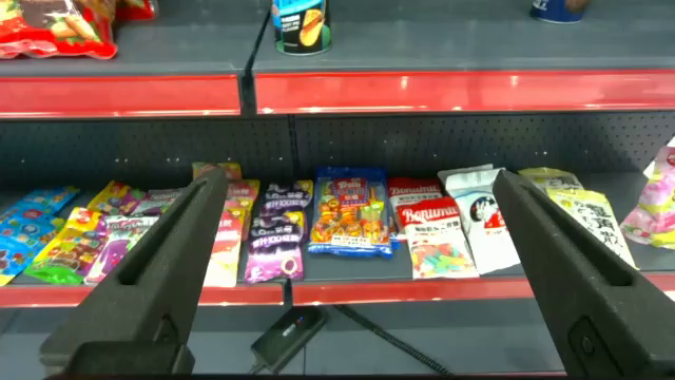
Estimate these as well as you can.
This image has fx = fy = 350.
**Question:** Camera distance of the surface at [485, 292]?
**Answer:** 0.661 m

**Question:** How far into the scene is the surface at [178, 134], counting from the camera?
**Answer:** 0.753 m

**Question:** Pick the nearer of the surface at [570, 228] and the surface at [468, 305].
**Answer:** the surface at [570, 228]

